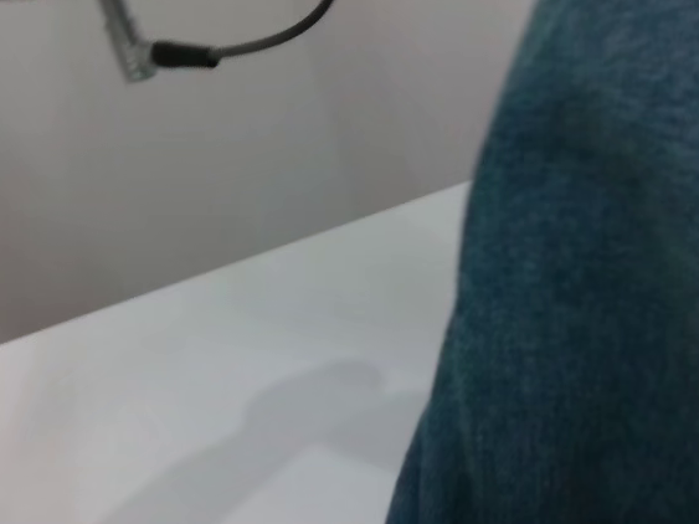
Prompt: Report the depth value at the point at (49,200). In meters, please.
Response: The camera is 0.925 meters from the point at (49,200).

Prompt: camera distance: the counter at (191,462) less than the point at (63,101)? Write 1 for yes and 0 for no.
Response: 1

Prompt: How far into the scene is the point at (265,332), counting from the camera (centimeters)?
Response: Somewhere near 53.9 centimeters.

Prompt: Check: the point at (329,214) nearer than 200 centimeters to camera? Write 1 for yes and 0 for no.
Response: 1

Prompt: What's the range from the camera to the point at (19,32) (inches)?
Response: I'd estimate 33.4 inches.

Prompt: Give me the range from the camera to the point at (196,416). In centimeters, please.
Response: 47.2 centimeters from the camera.

